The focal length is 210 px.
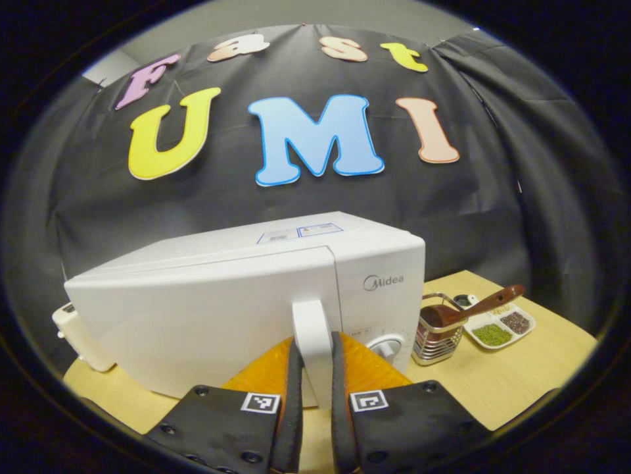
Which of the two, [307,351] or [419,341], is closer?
[307,351]

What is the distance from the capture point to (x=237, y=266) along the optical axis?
5.53 inches

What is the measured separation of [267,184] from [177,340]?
17.84 inches

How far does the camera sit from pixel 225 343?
0.472 ft

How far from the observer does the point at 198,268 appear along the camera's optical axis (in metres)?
0.143

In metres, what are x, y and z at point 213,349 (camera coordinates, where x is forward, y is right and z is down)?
(0.144, -0.089, 0.113)

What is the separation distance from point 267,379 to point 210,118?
681 mm

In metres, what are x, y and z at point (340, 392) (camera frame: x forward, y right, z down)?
(0.071, 0.012, 0.080)

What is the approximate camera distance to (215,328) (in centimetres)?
14.0

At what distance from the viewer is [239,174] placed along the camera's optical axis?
500mm

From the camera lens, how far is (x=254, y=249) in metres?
0.172

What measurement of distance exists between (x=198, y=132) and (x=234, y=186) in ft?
0.762

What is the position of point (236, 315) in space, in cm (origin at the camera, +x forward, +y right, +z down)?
(14.0, -5.9, 6.7)

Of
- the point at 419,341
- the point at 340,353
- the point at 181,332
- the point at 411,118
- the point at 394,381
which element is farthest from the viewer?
the point at 411,118

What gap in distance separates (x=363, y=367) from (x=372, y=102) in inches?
29.16

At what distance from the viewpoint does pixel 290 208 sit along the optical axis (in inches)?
20.64

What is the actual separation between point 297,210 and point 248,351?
0.422 m

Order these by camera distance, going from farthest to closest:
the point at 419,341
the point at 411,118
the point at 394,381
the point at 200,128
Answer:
the point at 411,118
the point at 200,128
the point at 419,341
the point at 394,381

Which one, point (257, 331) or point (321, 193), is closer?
point (257, 331)

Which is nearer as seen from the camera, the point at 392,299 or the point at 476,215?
the point at 392,299

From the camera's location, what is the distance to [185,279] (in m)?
0.130

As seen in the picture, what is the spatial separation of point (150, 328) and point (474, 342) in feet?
1.662

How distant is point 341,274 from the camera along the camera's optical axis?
0.144 m
